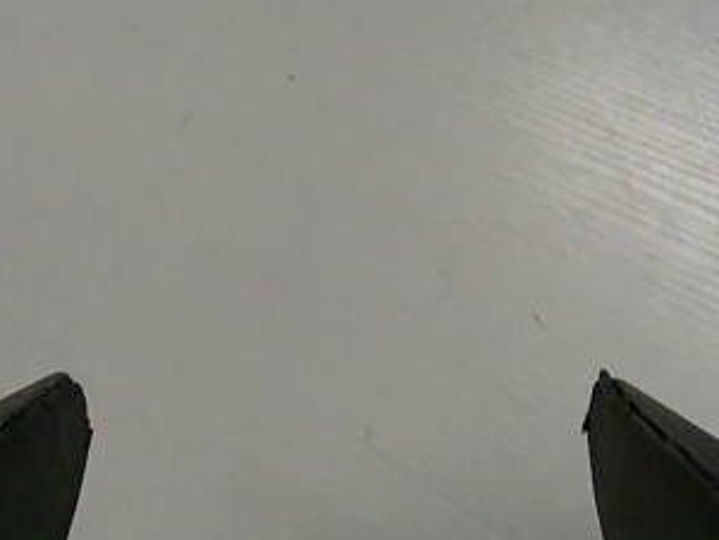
<question>How long would a straight line from the spot at pixel column 483, row 65 to the spot at pixel column 56, row 22 be (m)?</question>
<answer>0.192 metres</answer>
<question>distance from camera to the spot at pixel column 483, row 65 (m)?</question>
<answer>0.332 metres</answer>
<question>Find the distance between the spot at pixel column 340, row 185 and the camera. Measure in m.</question>
<answer>0.346 metres</answer>
<question>How far is it from the spot at pixel column 340, row 185 over to the spot at pixel column 209, row 13 (m)?</question>
<answer>0.094 metres</answer>
<question>Which is nearer to the camera, would you say: the spot at pixel column 708, row 357 or the spot at pixel column 101, row 445?</question>
<answer>The spot at pixel column 708, row 357</answer>
<question>From the spot at pixel column 101, row 445, how far is the spot at pixel column 87, row 87 (m)?</question>
<answer>0.149 metres</answer>
<question>Give the depth of the spot at pixel column 56, row 22 relative to the camera. Measure in m.</question>
<answer>0.406 metres</answer>
